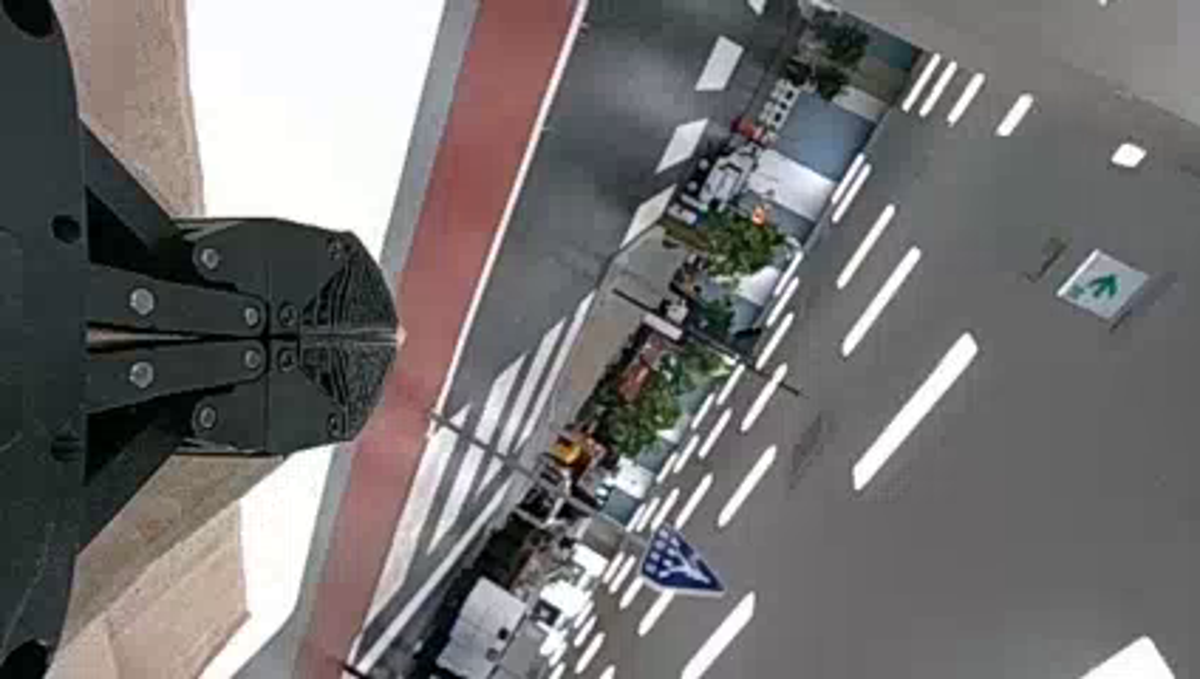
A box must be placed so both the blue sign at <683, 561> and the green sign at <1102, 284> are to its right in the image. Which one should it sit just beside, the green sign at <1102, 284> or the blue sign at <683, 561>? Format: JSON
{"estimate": "the blue sign"}
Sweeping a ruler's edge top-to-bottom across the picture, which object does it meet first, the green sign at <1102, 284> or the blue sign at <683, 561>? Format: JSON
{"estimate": "the green sign"}
